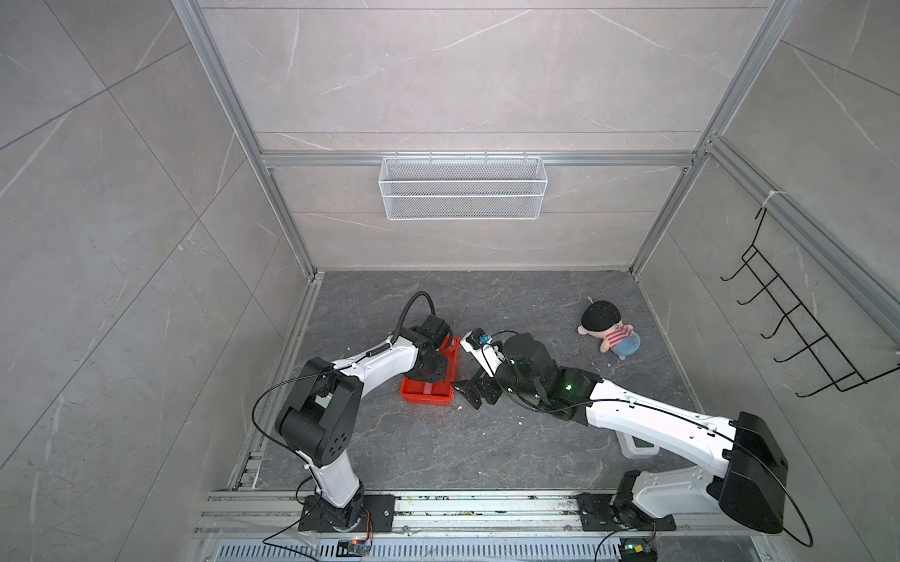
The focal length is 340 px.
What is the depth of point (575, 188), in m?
1.034
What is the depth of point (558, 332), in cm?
106.3
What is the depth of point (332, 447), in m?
0.478
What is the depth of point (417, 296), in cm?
77.3
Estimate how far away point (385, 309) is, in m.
1.125
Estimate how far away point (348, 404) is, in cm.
47.0
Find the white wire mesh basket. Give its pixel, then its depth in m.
(520, 194), 0.900 m
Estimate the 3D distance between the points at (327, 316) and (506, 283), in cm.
61.3
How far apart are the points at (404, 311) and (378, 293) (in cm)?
48.1
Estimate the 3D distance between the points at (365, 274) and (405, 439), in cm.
61.3
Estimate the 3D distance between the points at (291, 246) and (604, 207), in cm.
103.1
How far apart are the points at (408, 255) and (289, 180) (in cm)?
43.9
